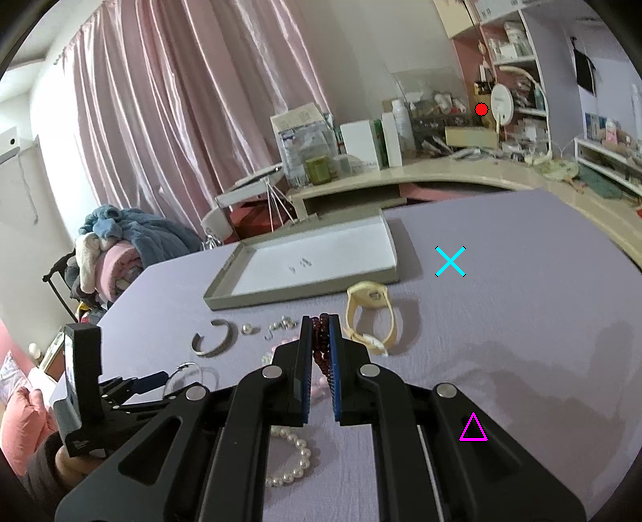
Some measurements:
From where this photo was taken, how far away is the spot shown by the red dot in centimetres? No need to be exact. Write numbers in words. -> seventy-six centimetres
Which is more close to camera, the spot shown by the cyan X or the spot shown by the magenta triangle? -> the spot shown by the magenta triangle
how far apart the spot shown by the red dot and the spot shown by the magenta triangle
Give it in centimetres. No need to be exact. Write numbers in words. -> one hundred twenty centimetres
